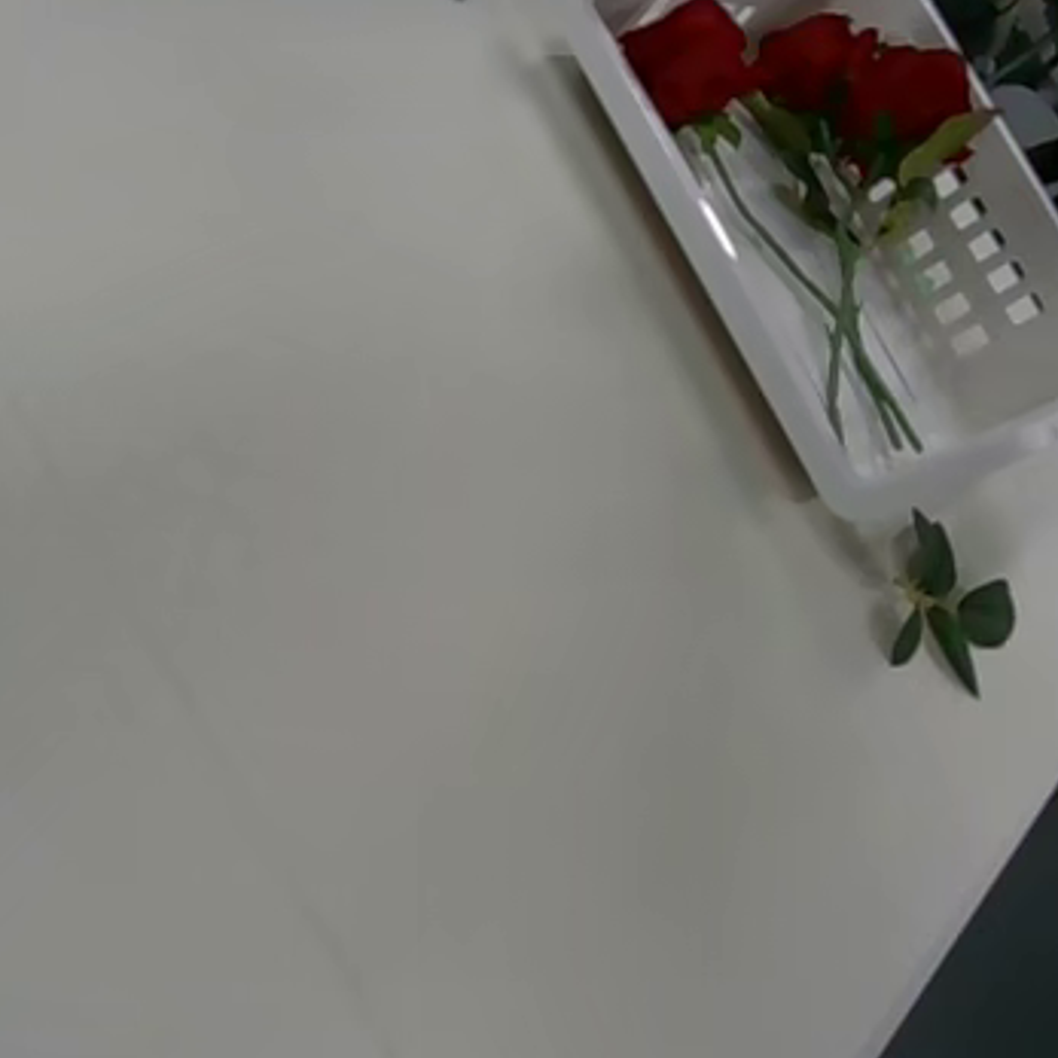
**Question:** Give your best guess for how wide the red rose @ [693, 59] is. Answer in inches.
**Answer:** ~2.4in.

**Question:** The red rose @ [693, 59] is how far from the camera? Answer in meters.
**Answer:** ~0.671m.

